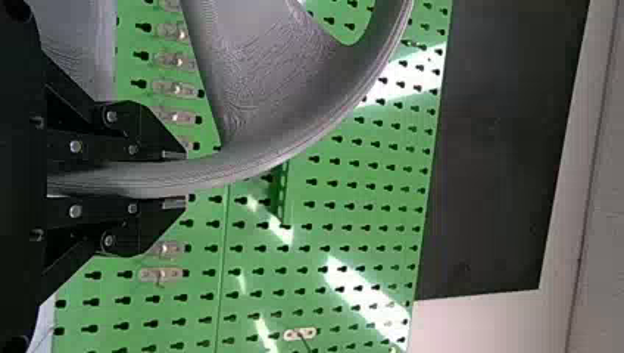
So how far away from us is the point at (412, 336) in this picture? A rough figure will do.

approximately 0.96 meters

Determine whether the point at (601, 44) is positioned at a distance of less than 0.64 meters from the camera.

no

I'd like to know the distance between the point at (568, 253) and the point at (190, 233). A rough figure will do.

approximately 1.35 meters

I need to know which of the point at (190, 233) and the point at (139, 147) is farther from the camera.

the point at (190, 233)

